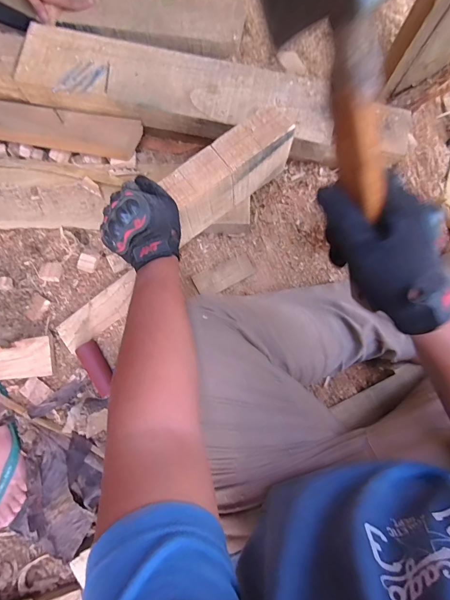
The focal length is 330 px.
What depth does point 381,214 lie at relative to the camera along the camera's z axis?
0.282m

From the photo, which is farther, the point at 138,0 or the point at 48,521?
the point at 138,0

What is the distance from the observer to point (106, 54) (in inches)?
23.46

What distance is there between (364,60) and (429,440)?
44.0 cm

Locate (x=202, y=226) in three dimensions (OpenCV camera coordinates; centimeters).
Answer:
(-4.0, -13.0, 59.5)

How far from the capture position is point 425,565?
24.5 centimetres

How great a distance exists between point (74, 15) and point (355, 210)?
76.4 cm

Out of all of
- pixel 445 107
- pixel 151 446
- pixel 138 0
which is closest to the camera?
pixel 151 446

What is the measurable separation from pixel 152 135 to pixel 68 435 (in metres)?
0.601

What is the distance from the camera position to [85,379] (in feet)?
2.003

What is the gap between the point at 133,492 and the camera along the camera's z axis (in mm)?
273

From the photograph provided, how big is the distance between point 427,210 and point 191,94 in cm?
47.8

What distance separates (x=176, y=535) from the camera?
0.230 metres

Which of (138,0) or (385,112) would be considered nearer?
(385,112)

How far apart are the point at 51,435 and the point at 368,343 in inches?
22.62

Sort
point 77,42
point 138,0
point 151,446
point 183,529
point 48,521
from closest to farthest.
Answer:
point 183,529, point 151,446, point 48,521, point 77,42, point 138,0

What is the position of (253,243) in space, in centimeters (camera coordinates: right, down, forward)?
(5.3, -10.9, 64.7)

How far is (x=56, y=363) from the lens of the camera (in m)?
0.621

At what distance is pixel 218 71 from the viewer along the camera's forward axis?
604 mm

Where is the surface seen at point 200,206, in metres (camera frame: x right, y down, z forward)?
(-0.039, -0.147, 0.526)

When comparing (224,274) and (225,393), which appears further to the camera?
(224,274)

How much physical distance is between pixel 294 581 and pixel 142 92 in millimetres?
690

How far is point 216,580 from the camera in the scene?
0.723 feet
